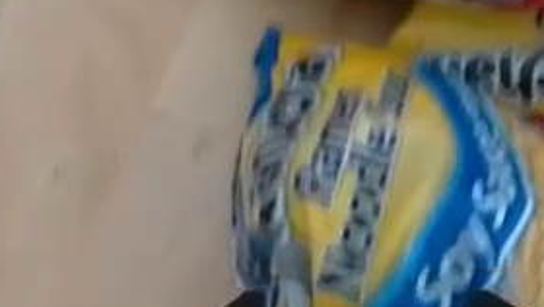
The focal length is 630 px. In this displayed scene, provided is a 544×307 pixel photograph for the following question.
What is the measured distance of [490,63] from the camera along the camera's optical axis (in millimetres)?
171

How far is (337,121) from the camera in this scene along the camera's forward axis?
13.0 cm

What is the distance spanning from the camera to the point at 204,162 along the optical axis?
0.188 m

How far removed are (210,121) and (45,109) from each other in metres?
0.047

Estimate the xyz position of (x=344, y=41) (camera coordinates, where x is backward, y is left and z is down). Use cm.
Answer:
(-20.1, -2.3, -3.5)

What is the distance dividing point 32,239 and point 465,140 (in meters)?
0.121

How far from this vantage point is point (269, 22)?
0.659 ft

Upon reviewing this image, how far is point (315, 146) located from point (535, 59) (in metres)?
0.077

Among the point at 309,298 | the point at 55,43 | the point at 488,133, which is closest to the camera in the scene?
the point at 309,298

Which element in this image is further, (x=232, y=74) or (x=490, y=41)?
(x=232, y=74)

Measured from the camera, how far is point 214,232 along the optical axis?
184 mm

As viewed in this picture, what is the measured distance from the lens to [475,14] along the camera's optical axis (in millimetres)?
173

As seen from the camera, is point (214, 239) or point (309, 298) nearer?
point (309, 298)

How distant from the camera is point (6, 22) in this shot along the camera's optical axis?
19.3 centimetres

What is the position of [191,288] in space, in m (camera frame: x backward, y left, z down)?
(-0.179, 0.023, 0.039)

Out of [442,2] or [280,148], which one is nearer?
[280,148]

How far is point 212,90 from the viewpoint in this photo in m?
0.194

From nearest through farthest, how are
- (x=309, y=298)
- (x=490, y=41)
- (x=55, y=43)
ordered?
1. (x=309, y=298)
2. (x=490, y=41)
3. (x=55, y=43)

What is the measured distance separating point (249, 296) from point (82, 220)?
9.5cm

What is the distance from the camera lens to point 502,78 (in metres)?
0.170

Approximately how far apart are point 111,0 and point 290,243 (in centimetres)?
11.6

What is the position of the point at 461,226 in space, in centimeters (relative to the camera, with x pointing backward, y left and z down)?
(-11.4, -3.5, 1.3)

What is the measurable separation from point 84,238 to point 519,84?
0.418 feet
